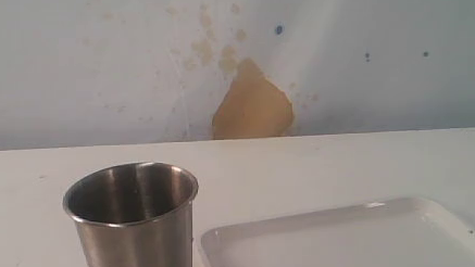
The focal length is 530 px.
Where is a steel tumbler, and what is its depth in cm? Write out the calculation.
Location: (133, 237)
Endpoints: (87, 262), (191, 226)
Span in the image = sqrt((191 - 87)^2 + (262 - 226)^2) = 110 px
Physical span: about 6.9 cm
Depth = focal length * physical span / span in the image = 530 * 6.9 / 110 = 33.2 cm
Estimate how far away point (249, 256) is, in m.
0.460
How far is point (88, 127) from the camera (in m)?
0.740
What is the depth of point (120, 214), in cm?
36.6
